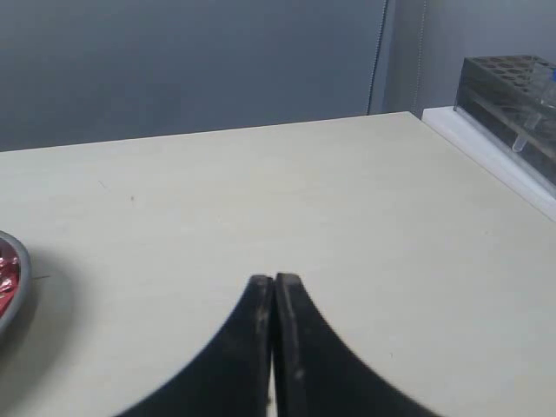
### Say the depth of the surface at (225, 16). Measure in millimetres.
848

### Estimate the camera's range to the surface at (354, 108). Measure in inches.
41.0

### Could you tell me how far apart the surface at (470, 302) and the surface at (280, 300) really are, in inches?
12.6

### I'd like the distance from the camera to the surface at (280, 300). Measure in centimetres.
9.8

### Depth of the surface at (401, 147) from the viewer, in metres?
0.612

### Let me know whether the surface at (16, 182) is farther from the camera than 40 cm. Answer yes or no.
Yes

